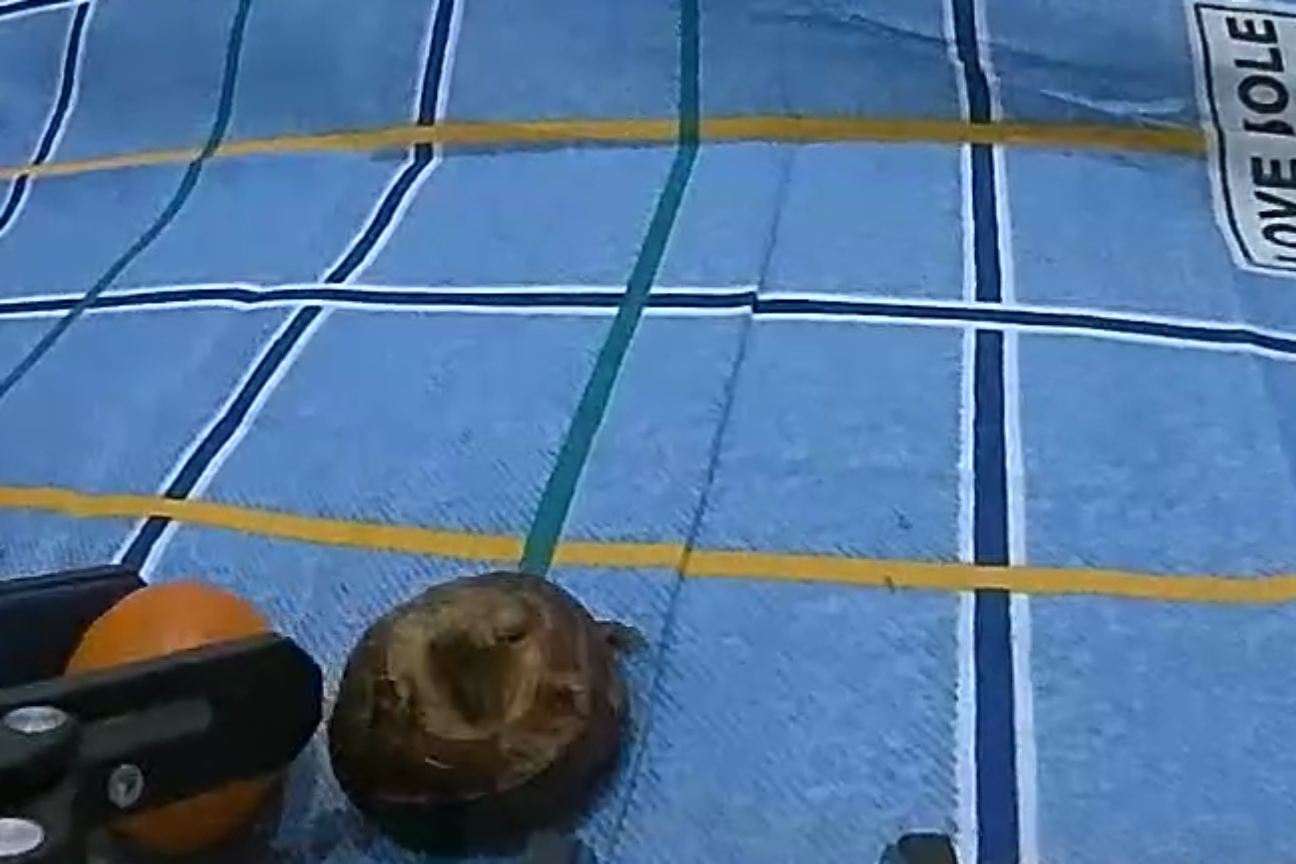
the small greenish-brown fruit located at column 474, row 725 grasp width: 0.04 m
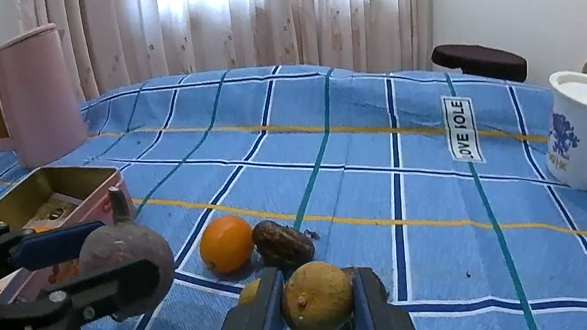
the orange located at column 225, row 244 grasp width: 0.04 m
